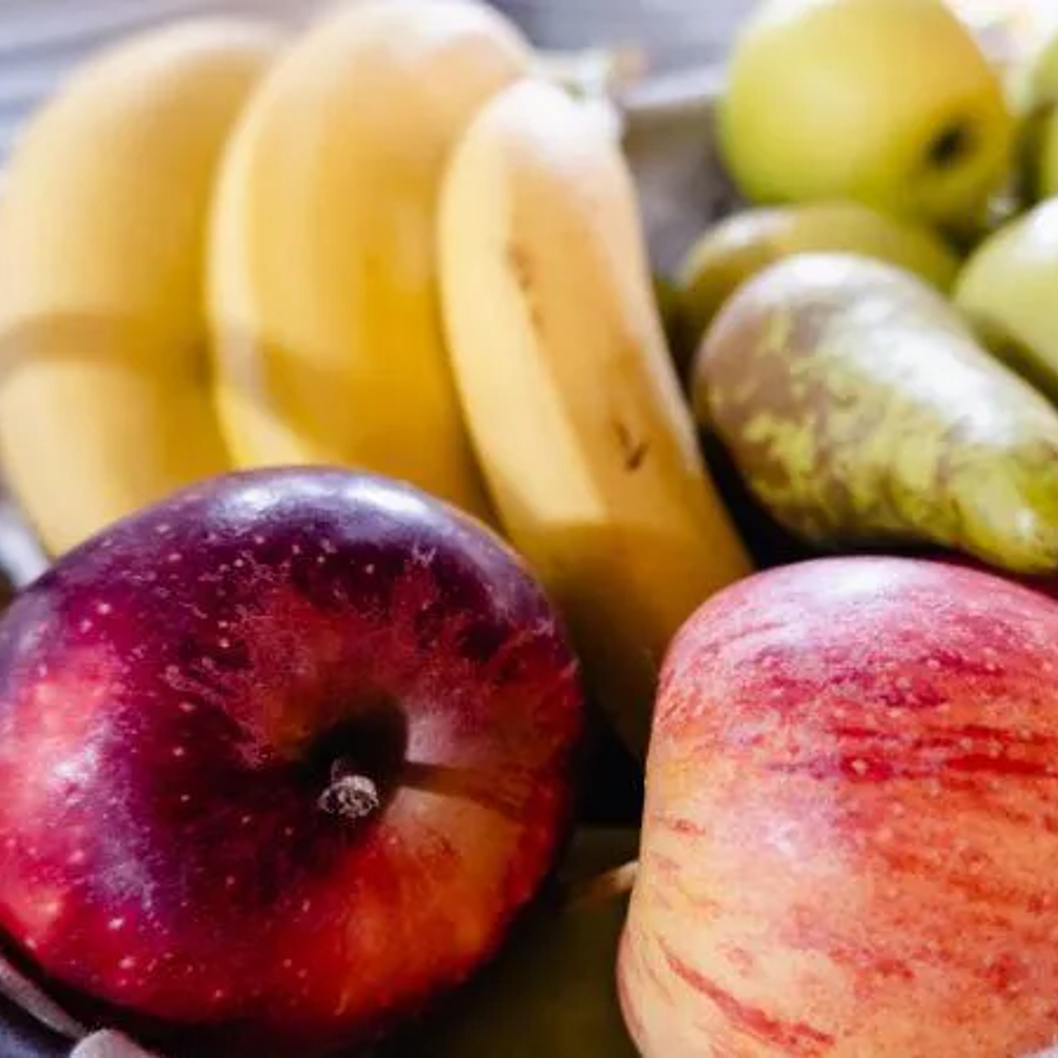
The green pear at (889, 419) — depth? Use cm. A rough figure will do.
34 cm
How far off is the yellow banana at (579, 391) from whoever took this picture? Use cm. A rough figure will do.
37 cm
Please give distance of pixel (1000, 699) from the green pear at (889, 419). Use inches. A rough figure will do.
3 in
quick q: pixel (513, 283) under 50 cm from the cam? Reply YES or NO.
YES
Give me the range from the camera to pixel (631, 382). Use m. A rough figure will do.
0.38 m
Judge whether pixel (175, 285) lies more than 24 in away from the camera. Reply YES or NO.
NO
